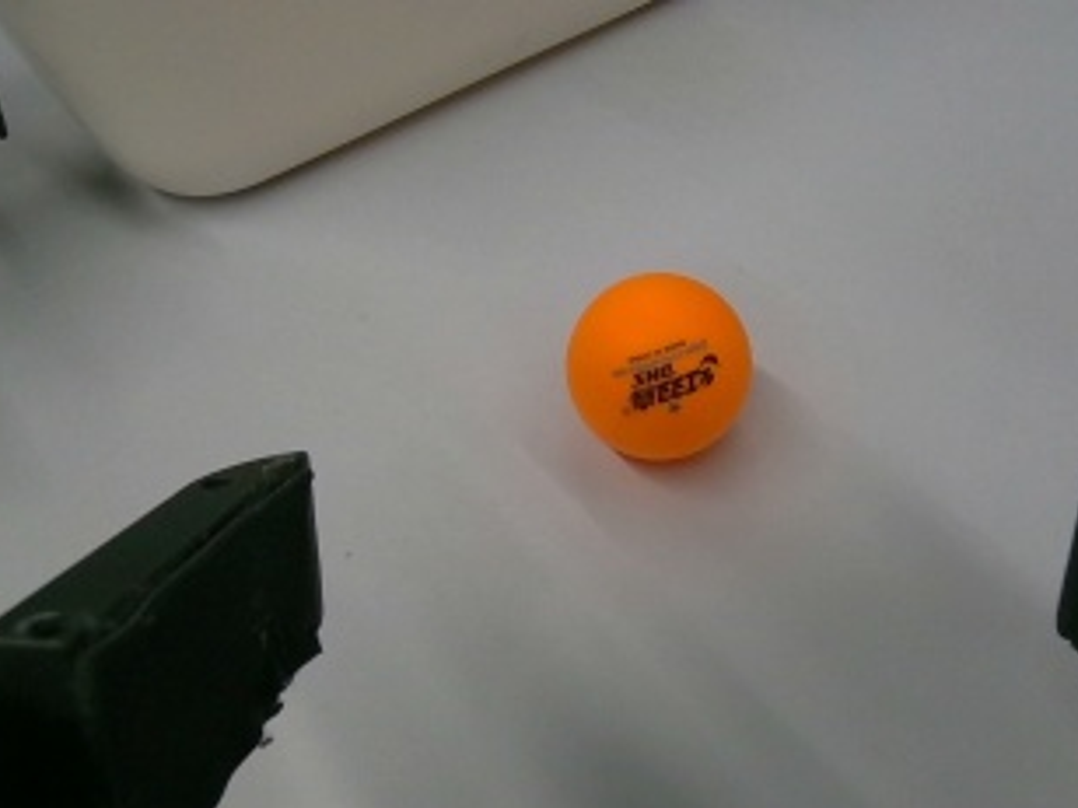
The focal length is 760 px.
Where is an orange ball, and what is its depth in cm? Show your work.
Pixel: (659, 348)
Edge pixels: (659, 274), (659, 459)
Span in pixels = 459 - 274 = 185 px
Physical span: about 3.8 cm
Depth = focal length * physical span / span in pixels = 760 * 3.8 / 185 = 15.6 cm
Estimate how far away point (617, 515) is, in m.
0.167
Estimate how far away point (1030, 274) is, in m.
0.205
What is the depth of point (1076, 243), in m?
0.211
